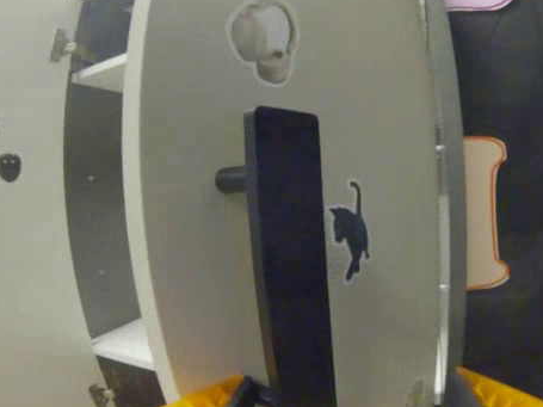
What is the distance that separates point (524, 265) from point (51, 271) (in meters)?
0.751

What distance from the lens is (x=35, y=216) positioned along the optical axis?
43.9 centimetres

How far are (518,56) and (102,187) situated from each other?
757 mm

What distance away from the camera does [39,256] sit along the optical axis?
43.9 cm

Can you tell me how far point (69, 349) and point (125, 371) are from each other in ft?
0.433

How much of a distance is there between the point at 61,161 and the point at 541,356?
898 mm

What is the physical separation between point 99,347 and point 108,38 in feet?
1.820

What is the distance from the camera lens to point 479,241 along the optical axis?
59.1 centimetres

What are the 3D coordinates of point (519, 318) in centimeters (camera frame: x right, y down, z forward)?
(44.3, 23.7, 55.6)

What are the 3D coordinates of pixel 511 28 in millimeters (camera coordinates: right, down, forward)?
(420, -381, 531)

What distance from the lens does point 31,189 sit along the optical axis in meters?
0.436

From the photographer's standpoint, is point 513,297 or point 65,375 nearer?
point 65,375

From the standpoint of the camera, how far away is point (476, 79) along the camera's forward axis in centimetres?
57.4

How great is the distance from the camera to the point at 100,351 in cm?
48.2

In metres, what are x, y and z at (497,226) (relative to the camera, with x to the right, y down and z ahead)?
(0.387, 0.042, 0.575)

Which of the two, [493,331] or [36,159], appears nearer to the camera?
[36,159]

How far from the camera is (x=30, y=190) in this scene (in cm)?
43.3

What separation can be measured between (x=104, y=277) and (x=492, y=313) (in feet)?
2.206

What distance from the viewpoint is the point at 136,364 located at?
446mm

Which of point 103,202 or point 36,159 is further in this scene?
point 103,202

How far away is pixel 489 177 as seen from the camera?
57.7cm
